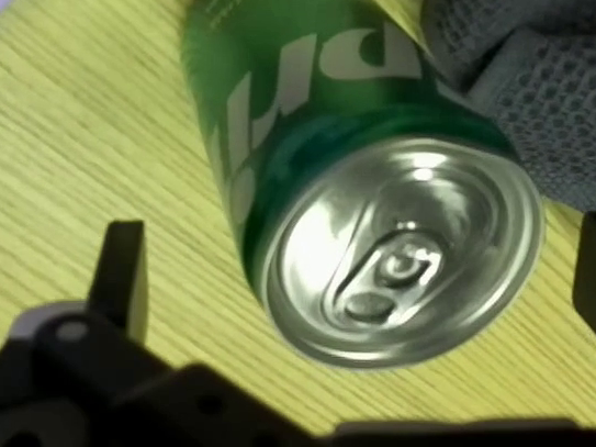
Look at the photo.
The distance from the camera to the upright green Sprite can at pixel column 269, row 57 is 17.8 cm.
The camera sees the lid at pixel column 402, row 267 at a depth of 16.1 cm.
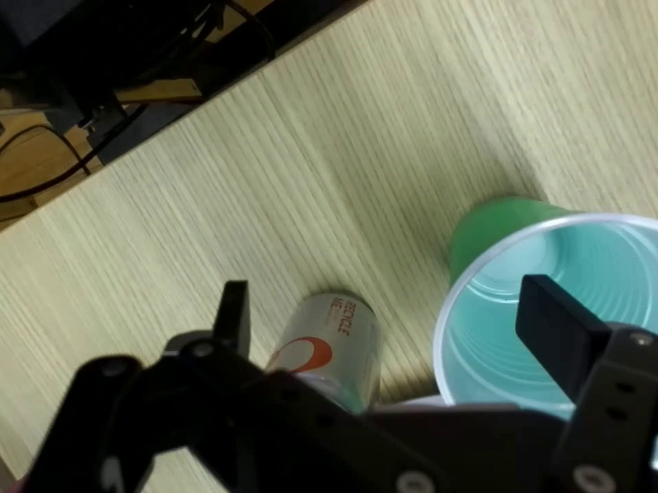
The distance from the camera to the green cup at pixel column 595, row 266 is 24.5 cm.
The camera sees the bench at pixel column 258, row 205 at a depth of 29.4 cm.
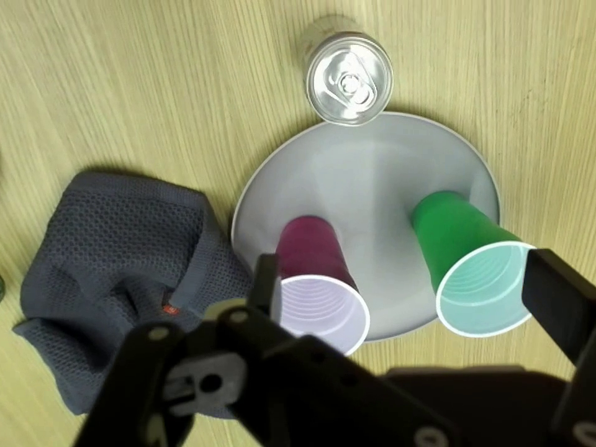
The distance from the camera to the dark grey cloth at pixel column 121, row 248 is 41.0 cm.
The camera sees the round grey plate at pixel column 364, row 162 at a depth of 41.5 cm.
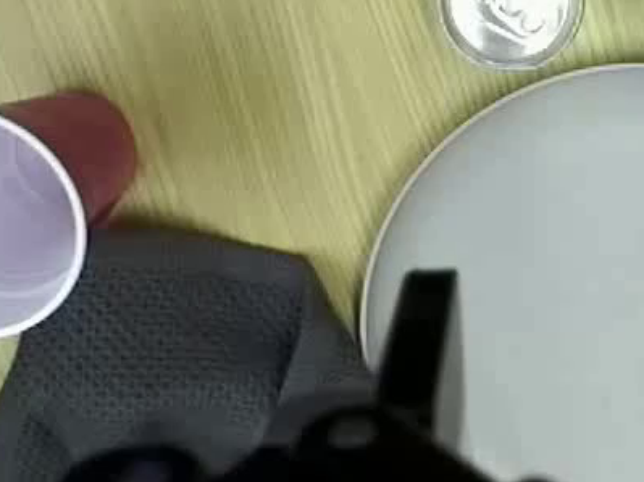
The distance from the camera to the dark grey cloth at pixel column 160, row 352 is 57.8 cm.
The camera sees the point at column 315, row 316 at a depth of 57.9 cm.
